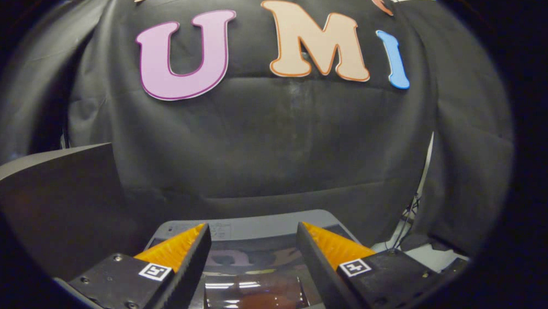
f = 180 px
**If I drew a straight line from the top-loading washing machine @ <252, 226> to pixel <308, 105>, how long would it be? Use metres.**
0.350 metres

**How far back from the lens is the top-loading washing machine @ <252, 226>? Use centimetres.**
32.5 centimetres

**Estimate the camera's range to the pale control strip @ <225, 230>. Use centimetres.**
31.3 centimetres

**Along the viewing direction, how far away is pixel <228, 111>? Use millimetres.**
410 millimetres

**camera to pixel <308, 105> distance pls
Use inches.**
17.2 inches

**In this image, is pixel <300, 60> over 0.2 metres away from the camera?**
Yep

